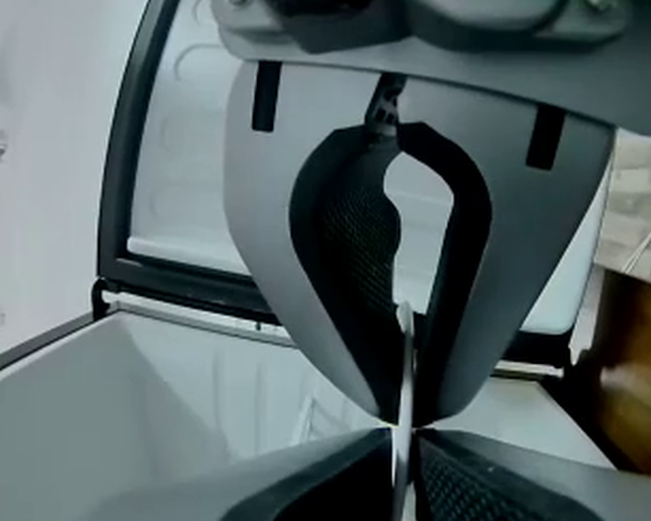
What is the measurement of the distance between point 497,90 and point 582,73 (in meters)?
0.021

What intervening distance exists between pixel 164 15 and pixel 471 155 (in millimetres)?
331

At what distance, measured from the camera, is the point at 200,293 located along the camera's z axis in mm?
276

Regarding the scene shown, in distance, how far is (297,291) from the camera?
0.114 metres

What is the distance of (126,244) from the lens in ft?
0.912

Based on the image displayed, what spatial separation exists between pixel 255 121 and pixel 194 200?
0.195m

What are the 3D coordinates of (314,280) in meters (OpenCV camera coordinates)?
(-0.004, 0.007, 0.111)

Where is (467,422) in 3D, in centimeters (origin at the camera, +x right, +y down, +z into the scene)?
(12.0, 14.4, 24.1)

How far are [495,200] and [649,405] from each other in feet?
0.826

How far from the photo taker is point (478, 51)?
0.199ft

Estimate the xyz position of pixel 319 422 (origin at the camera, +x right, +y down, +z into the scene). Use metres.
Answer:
(-0.010, 0.147, 0.275)

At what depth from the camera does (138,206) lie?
27.5 cm

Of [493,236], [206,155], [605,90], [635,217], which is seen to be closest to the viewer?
[605,90]

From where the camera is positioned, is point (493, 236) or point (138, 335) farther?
point (138, 335)

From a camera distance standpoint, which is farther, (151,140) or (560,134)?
(151,140)

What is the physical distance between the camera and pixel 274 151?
0.100 metres

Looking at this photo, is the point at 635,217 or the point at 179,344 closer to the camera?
the point at 179,344

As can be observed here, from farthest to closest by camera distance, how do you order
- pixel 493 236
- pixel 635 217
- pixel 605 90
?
pixel 635 217, pixel 493 236, pixel 605 90

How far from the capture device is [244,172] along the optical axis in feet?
0.351

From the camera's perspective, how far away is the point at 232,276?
271 mm

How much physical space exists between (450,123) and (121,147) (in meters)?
0.294

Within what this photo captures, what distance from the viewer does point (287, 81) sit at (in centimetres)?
8.8

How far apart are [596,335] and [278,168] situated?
31.9 centimetres
